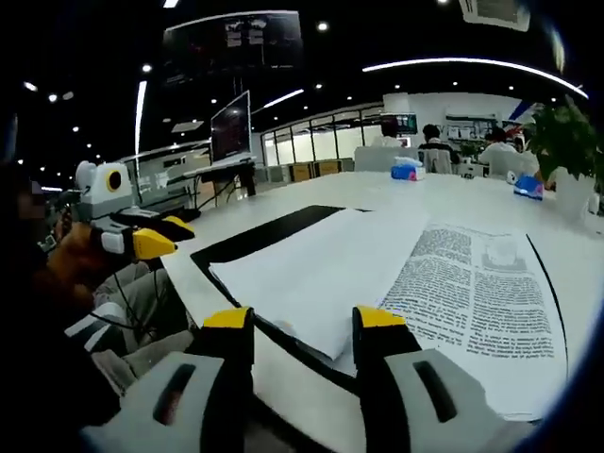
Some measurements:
<question>Am I right that the surface at (329, 157) is closer to the camera than the flat black rectangular mat at (274, 229), or not? Answer yes or no.</question>
<answer>No.</answer>
<question>How long would a straight line from the flat black rectangular mat at (274, 229) to the long white glossy counter at (444, 193) be?</question>
<answer>About 48.2 centimetres.</answer>
<question>What depth does the camera see the long white glossy counter at (444, 193) at?</question>
<answer>About 46.6 centimetres.</answer>
<question>Give me the range from the camera to the blue-and-pink tissue box at (408, 169).</question>
<answer>About 72.6 centimetres.</answer>
<question>Distance of the surface at (460, 139) from the lens?</question>
<answer>About 325.4 centimetres.</answer>
<question>Between the surface at (367, 266) and the surface at (444, 172), which is further from where the shot was taken?</question>
<answer>The surface at (444, 172).</answer>
<question>So how far away from us is the surface at (423, 106) in this picture?</question>
<answer>About 367.4 centimetres.</answer>
<question>Camera distance of the surface at (289, 245)?</question>
<answer>About 28.2 centimetres.</answer>
